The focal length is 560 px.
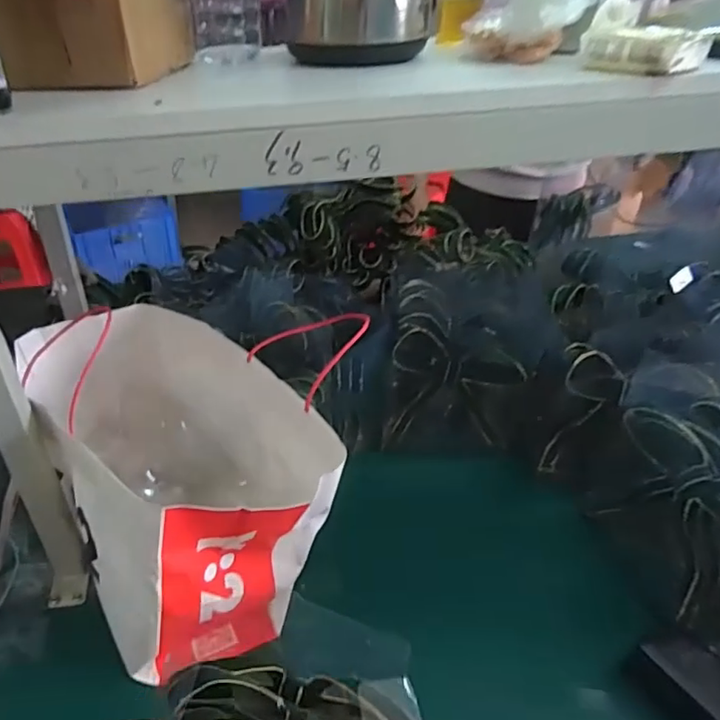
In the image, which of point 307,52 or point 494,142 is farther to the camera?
point 494,142

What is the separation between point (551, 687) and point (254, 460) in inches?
19.57

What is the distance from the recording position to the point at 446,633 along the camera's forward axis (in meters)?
0.820

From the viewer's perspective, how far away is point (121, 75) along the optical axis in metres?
0.461

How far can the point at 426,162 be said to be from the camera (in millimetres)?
1515

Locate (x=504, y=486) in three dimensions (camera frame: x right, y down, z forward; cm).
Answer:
(19.2, 18.2, 81.8)

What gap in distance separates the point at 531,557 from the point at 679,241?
778 mm

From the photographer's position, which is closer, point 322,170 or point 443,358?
point 322,170

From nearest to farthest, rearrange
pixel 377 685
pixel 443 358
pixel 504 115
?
pixel 377 685
pixel 443 358
pixel 504 115

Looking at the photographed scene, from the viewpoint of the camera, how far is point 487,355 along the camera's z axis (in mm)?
780

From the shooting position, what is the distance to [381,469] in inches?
33.71

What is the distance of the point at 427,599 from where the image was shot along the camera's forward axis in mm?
834

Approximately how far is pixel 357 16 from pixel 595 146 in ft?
3.179

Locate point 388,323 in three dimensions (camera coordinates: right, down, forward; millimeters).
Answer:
(29, -41, 746)

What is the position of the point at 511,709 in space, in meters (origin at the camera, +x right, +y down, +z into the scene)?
(0.199, 0.478, 0.766)

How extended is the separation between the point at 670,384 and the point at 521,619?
360 millimetres

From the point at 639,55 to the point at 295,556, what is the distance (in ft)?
1.697

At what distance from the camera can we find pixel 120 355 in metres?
0.676

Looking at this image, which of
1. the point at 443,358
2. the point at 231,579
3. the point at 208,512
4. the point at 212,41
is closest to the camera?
the point at 208,512

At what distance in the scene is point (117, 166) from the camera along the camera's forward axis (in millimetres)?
412

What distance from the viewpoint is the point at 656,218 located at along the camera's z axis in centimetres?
133.9

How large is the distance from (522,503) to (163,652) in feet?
1.703

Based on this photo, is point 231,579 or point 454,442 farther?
point 454,442
